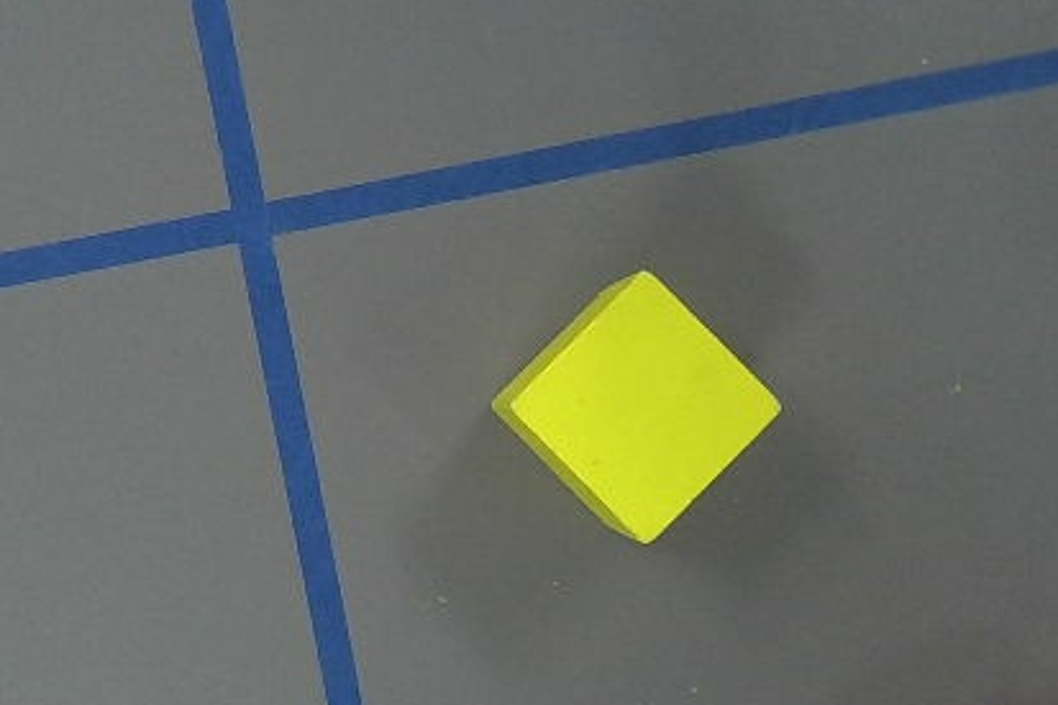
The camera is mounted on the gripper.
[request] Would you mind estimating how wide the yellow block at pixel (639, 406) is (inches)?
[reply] Probably around 2.1 inches.
